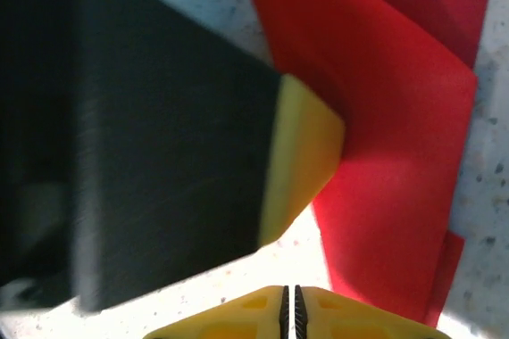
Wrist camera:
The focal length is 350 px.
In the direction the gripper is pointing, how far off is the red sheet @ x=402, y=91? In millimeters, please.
20 mm.
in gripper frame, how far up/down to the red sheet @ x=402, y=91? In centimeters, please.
Up: 5.2 cm.
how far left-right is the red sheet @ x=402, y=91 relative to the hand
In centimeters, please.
Right: 2.8 cm.
